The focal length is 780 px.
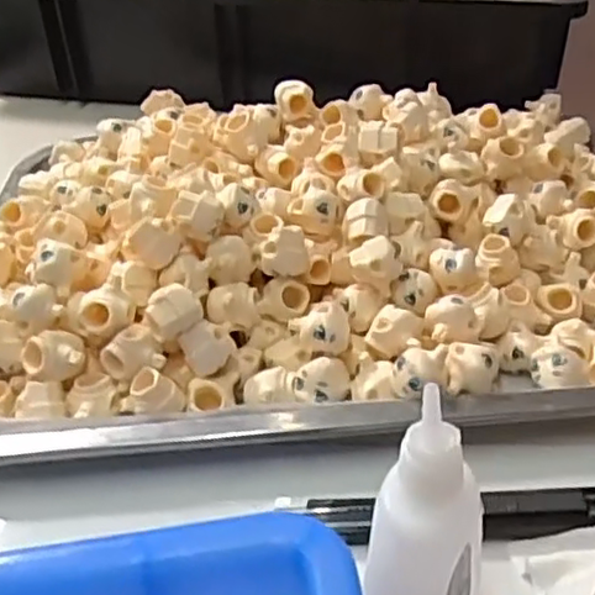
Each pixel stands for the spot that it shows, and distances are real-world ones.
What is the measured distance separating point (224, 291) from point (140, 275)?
0.117 feet

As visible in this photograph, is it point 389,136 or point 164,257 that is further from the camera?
point 389,136

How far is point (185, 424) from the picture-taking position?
0.29 metres

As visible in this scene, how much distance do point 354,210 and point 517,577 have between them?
0.16 meters

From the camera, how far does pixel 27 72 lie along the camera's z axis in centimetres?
57.6

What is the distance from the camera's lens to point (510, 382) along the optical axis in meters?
0.33

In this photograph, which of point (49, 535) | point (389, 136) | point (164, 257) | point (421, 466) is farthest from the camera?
point (389, 136)

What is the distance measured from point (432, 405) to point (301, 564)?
0.05 metres

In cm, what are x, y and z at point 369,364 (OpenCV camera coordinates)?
(2.9, 2.7, 31.6)

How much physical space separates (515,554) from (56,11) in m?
0.45

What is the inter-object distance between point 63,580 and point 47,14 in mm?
439

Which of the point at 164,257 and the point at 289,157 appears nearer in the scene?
the point at 164,257

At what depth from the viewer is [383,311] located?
0.32 metres

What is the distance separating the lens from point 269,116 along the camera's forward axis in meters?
0.40

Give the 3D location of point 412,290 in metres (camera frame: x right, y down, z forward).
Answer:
(0.049, -0.003, 0.332)

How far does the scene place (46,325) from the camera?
0.31 meters

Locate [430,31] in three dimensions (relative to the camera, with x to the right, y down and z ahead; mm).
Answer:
(87, -175, 504)

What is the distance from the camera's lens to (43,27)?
1.770ft

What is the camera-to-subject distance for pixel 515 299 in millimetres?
342

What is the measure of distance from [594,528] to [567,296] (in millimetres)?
112

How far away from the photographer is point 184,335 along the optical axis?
1.014 feet

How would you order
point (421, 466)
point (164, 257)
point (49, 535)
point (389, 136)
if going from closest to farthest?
point (421, 466) < point (49, 535) < point (164, 257) < point (389, 136)

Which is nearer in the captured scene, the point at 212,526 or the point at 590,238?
the point at 212,526
